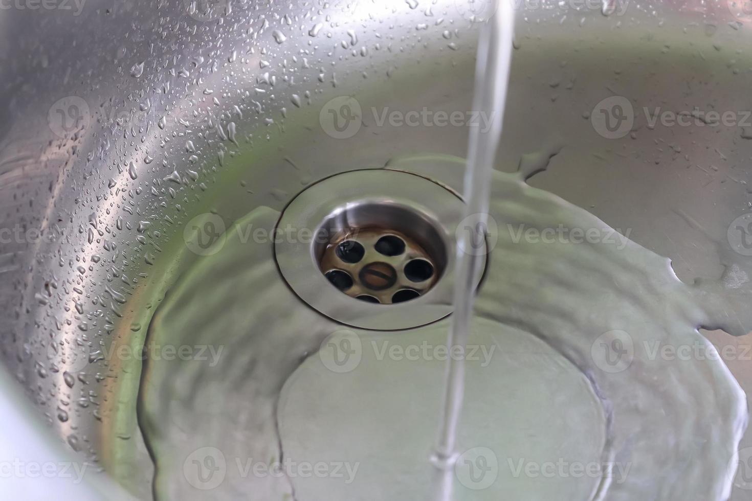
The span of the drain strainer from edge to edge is 68 mm.
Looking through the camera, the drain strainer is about 369 mm away.
